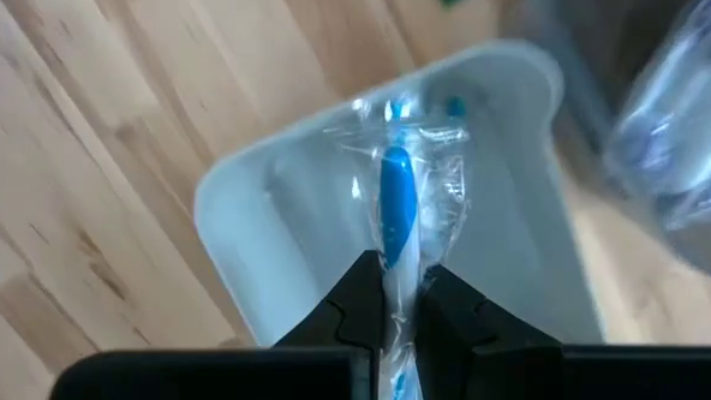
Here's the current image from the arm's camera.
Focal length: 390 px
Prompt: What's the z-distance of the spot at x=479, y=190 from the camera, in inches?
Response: approximately 8.5 inches

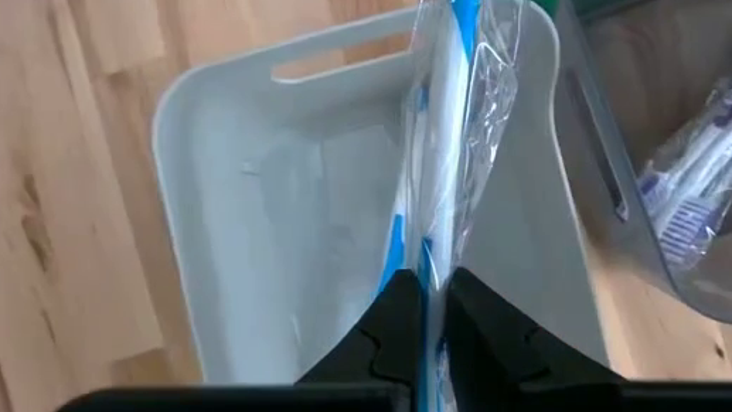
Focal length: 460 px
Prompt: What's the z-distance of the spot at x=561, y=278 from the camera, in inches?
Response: approximately 7.2 inches

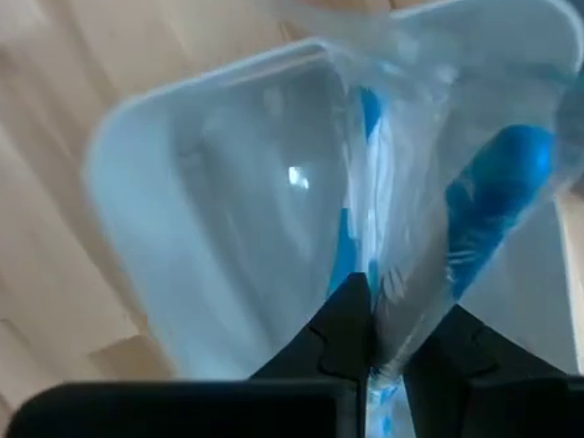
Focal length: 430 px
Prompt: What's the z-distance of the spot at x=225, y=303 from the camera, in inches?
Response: approximately 8.6 inches

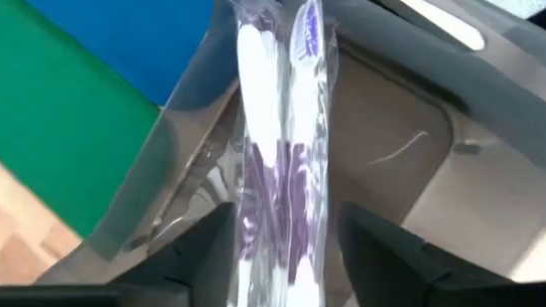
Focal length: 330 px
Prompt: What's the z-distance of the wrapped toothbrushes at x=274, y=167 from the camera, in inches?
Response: approximately 5.3 inches

